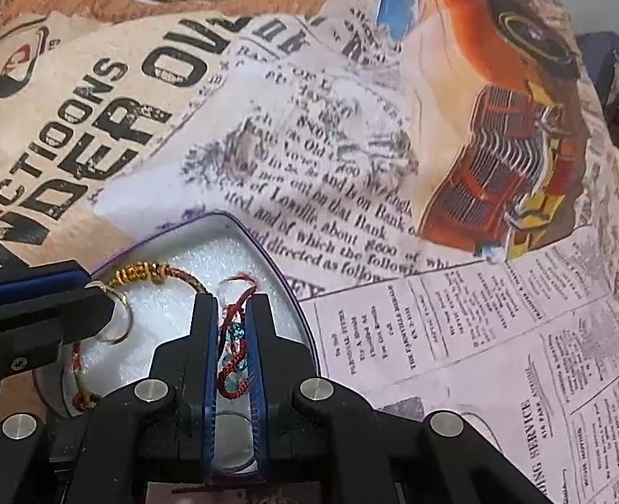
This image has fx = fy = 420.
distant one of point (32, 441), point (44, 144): point (44, 144)
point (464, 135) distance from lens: 26.5 centimetres
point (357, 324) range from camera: 17.6 centimetres
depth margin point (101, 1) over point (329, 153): 10.9 centimetres
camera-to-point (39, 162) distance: 19.4 centimetres
